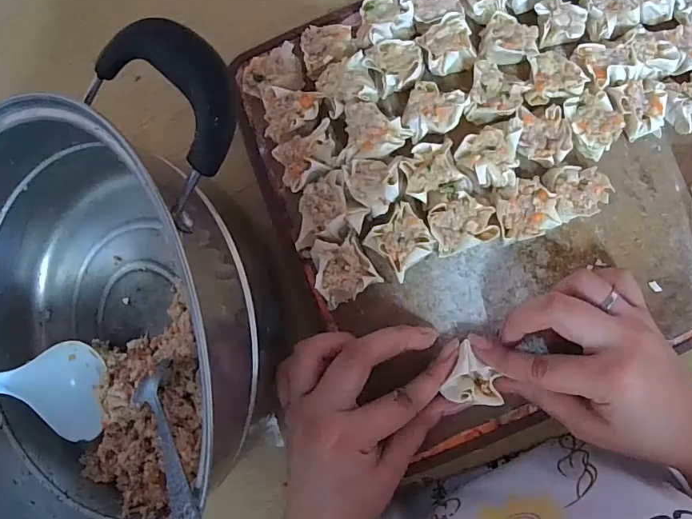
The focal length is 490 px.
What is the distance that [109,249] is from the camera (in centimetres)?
34.6

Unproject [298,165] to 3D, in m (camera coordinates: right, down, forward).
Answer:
(-0.029, -0.055, 0.286)

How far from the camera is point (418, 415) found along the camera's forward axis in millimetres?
264

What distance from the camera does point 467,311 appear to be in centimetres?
28.4

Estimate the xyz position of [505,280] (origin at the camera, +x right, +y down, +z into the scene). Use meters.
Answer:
(0.094, 0.012, 0.281)

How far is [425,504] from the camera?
305 mm

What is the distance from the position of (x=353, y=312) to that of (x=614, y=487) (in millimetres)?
186

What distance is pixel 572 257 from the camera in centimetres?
27.5

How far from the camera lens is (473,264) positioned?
28.5cm

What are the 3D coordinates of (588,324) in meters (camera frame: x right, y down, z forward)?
(0.118, 0.031, 0.218)

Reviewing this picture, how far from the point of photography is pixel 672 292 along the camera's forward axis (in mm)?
261

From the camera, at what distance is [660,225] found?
26.5cm

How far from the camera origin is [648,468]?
23.4cm
